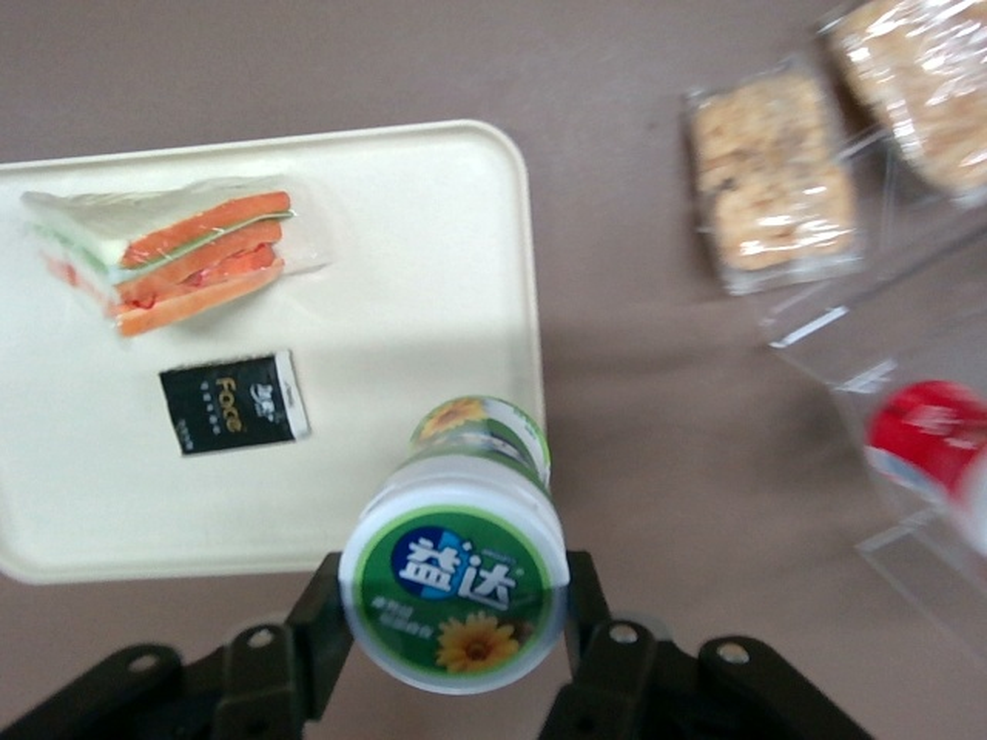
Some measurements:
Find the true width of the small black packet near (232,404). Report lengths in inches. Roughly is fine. 2
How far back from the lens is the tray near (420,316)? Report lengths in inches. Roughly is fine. 14
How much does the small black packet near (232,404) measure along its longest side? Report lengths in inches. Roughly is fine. 3
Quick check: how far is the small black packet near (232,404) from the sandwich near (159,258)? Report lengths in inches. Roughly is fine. 4
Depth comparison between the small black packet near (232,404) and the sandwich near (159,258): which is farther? small black packet
